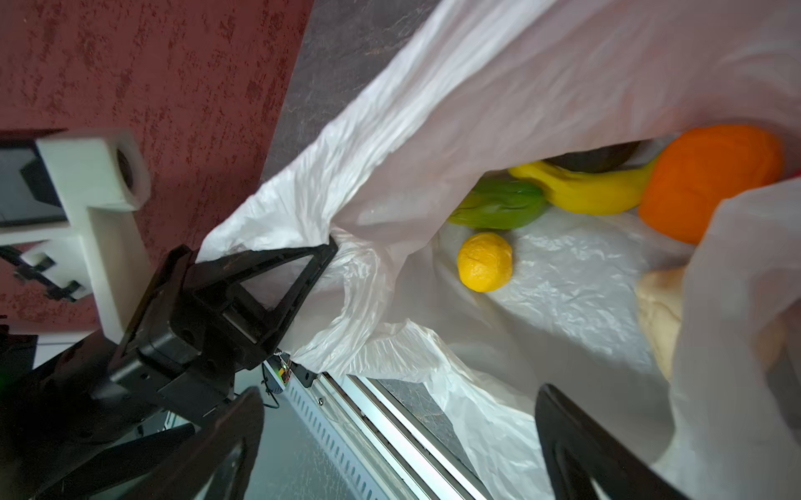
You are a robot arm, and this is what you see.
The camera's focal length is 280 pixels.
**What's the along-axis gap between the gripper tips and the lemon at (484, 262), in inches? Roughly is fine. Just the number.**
7

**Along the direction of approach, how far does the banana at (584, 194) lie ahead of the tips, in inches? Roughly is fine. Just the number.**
7

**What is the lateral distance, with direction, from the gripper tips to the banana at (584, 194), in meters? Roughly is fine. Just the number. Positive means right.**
0.16

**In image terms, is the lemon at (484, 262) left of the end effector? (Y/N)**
N

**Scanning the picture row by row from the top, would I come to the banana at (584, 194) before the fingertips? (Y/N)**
Y

